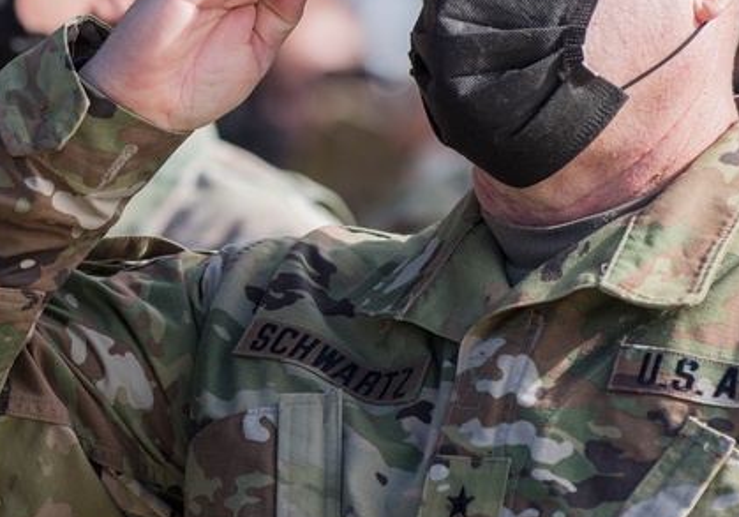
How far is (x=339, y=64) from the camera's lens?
1781 centimetres

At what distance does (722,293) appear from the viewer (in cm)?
482

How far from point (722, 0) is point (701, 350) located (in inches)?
24.1

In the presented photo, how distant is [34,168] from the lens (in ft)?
15.7

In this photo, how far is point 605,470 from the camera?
471 cm

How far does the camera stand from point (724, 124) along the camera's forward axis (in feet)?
17.3

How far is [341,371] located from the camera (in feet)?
17.0

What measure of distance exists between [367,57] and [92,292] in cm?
1469

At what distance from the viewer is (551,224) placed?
522 centimetres

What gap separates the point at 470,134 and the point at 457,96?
5 cm

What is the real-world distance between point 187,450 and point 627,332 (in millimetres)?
718

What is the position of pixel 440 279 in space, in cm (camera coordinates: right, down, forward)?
(9, 3, 518)

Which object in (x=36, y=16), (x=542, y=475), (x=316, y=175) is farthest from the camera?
(x=316, y=175)

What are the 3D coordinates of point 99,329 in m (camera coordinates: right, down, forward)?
(-0.34, 0.09, 5.34)

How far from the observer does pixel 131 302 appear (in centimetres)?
539

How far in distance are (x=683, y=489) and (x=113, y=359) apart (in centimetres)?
98

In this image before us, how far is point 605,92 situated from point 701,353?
443 millimetres

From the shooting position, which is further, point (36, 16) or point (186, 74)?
point (36, 16)

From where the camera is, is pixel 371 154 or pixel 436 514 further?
pixel 371 154

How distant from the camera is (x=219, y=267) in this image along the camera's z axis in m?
5.58

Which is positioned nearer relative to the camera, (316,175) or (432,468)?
(432,468)

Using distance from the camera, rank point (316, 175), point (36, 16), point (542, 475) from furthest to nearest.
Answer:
point (316, 175), point (36, 16), point (542, 475)

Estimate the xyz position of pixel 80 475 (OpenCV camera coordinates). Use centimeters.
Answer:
(-36, 27, 522)
